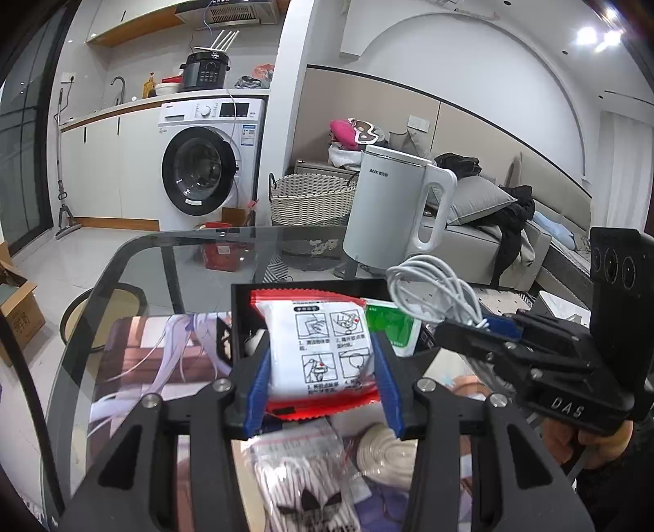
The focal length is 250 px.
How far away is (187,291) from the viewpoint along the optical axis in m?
0.344

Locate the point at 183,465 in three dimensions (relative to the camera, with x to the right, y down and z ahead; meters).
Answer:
(-0.116, 0.157, 0.134)

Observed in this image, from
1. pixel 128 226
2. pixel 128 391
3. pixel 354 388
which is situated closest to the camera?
pixel 354 388

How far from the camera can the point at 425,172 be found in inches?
15.75

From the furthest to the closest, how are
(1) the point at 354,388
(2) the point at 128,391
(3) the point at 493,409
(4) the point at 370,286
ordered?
1. (4) the point at 370,286
2. (2) the point at 128,391
3. (1) the point at 354,388
4. (3) the point at 493,409

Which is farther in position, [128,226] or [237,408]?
[128,226]

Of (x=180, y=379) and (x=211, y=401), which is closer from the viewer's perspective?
(x=211, y=401)

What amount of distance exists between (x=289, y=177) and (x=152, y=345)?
1.177 metres

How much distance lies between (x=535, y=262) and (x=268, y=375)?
1.968 meters

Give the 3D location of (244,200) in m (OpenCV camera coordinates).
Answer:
(-0.440, -0.389, 1.277)

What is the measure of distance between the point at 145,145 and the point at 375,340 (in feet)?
5.523

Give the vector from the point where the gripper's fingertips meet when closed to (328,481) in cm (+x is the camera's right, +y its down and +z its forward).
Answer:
(0.2, 11.3, 0.1)

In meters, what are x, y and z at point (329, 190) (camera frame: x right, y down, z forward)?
(0.024, -0.455, 1.352)

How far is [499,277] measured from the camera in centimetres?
132.4

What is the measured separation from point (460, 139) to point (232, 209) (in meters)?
1.813

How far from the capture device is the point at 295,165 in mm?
1383

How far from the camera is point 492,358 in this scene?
11.4 centimetres

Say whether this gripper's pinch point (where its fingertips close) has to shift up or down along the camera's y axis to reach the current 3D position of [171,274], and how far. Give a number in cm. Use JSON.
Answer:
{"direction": "up", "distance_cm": 3.0}

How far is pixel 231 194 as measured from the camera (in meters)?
1.240

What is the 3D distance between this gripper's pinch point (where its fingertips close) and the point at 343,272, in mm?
336

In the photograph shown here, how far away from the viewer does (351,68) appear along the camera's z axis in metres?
1.381

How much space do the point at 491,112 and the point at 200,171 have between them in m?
2.326

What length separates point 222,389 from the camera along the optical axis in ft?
0.239

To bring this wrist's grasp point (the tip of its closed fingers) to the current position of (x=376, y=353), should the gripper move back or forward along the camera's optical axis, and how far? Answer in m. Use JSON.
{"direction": "back", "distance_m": 0.026}

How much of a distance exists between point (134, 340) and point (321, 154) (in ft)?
5.664

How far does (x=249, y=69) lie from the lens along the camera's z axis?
4.197 feet

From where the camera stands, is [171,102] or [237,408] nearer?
[237,408]
